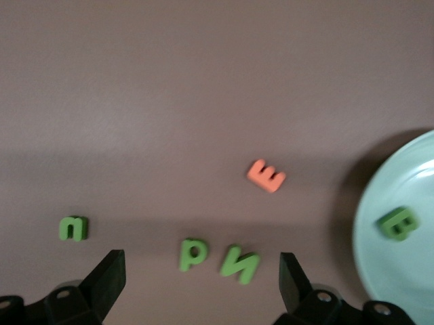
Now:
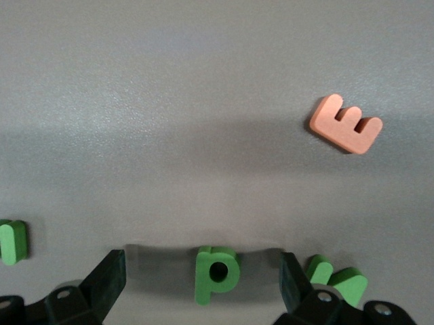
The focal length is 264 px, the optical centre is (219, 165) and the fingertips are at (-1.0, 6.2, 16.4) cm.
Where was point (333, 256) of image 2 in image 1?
[244, 244]
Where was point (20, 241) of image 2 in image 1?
[83, 228]
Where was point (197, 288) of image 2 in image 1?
[182, 261]
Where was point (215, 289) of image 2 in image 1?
[192, 262]
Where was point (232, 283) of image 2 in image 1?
[201, 258]
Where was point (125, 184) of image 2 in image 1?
[144, 196]
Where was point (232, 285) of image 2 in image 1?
[201, 260]
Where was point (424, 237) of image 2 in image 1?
[300, 238]
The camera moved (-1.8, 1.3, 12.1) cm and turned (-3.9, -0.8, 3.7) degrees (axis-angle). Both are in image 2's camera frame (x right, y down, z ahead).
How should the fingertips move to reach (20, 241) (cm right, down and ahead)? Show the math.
Same point in image 1: (83, 228)
Lens distortion: small
Corrected for the turn = (83, 228) rotated by (3.9, 0.8, -3.7) degrees = (93, 217)
Disparity in x = 93 − 20 = 73 px
Pixels from centre = 93 − 219 = -126 px
Depth = (focal length × move right − pixels from centre × move ahead) / disparity = (264 × (-1.8) − (-126) × 12.1) / 73 = (-475.2 − (-1524.6)) / 73 = 1049.4 / 73 = 14.4 cm
Right of the camera ≈ -11.1 cm
Down from the camera ≈ 4.3 cm
Offset = (right, down, depth) − fingertips = (-11.1, 4.3, 14.4) − (-1.0, 6.2, 16.4) = (-10.1, -1.9, -2.0) cm
Between the fingers? no
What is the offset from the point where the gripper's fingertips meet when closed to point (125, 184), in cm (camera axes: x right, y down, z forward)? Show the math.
Same point in image 1: (144, 196)
Lens distortion: small
Corrected for the turn = (144, 196) rotated by (3.9, 0.8, -3.7) degrees = (150, 182)
Disparity in x = 150 − 125 = 25 px
Pixels from centre = 150 − 219 = -69 px
Depth = (focal length × move right − pixels from centre × move ahead) / disparity = (264 × (-1.8) − (-69) × 12.1) / 25 = (-475.2 − (-834.9)) / 25 = 359.7 / 25 = 14.4 cm
Right of the camera = (x − centre x) × depth / focal length = (125 − 219) × 14.4 / 264 = -5.1 cm
Down from the camera = (y − centre y) × depth / focal length = (184 − 165) × 14.4 / 264 = 1.0 cm
Offset = (right, down, depth) − fingertips = (-5.1, 1.0, 14.4) − (-1.0, 6.2, 16.4) = (-4.1, -5.2, -2.0) cm
Between the fingers? no
